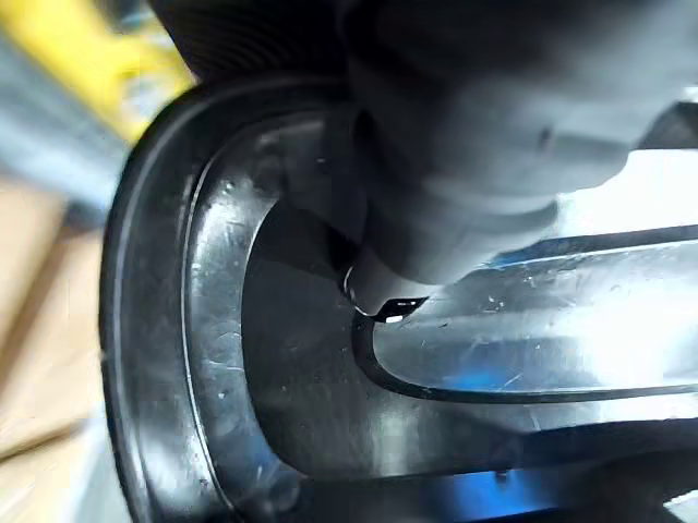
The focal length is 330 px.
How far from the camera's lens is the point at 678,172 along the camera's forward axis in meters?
0.135

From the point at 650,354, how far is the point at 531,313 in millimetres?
55

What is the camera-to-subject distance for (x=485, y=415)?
150mm

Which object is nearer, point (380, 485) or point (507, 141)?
point (507, 141)

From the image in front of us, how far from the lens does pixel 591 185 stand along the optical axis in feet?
0.216

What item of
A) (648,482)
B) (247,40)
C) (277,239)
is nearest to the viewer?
(247,40)

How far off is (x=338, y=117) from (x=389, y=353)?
0.100 metres

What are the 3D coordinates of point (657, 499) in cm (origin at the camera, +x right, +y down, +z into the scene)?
(16.6, 12.7, 18.0)

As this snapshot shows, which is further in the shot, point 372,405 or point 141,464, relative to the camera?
point 372,405

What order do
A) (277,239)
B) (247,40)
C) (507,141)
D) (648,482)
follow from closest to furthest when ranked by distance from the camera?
(507,141) → (247,40) → (277,239) → (648,482)

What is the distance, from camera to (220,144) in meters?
0.102

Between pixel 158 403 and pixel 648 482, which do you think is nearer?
pixel 158 403

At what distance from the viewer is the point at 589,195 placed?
0.135 metres

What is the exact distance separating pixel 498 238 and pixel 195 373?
0.361 ft

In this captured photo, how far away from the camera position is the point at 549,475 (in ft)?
0.473

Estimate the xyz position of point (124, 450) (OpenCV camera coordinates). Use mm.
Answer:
(-67, 52, 95)

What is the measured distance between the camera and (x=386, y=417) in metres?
0.155

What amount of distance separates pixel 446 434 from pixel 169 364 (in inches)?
4.78

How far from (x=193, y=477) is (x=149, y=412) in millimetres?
32

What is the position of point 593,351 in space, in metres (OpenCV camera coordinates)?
(0.105, 0.036, 0.148)

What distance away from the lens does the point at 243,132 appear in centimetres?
10.2

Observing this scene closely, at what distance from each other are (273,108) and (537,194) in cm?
7.5

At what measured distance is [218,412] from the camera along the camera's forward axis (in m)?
0.125
